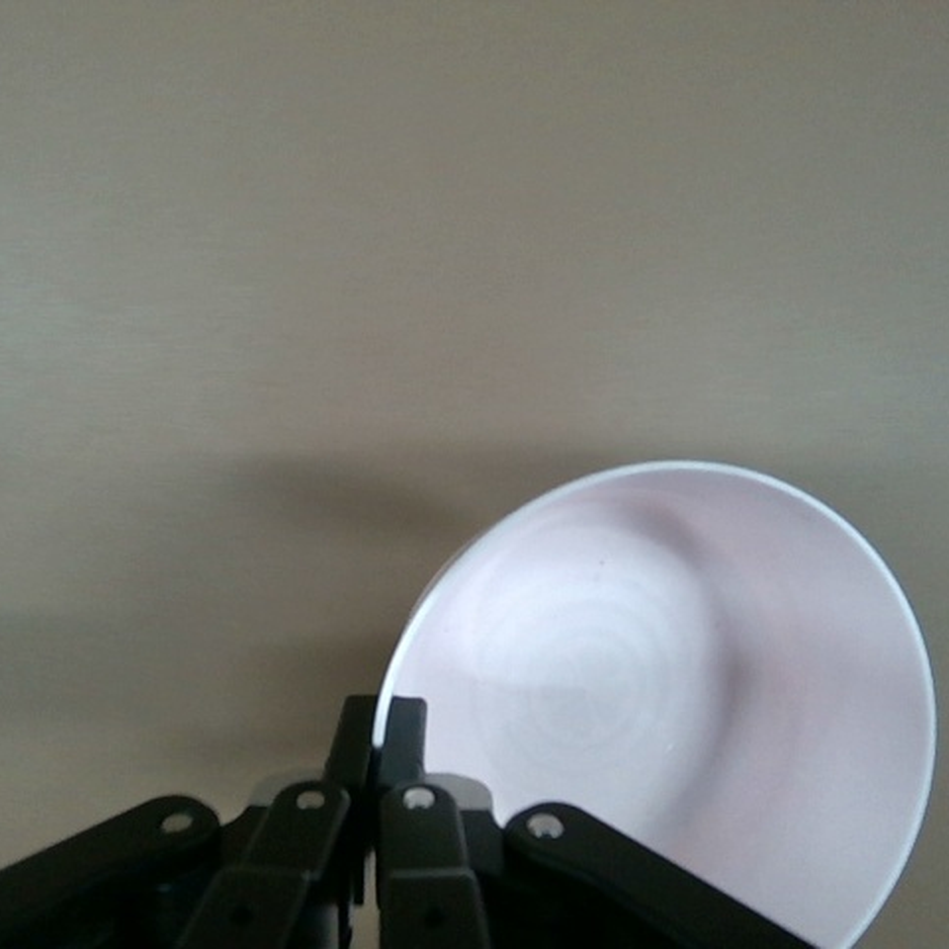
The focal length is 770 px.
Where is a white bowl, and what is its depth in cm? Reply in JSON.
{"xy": [673, 651], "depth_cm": 19.8}
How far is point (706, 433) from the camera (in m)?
0.276
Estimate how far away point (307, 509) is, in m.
0.258
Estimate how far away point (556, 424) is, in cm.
26.8
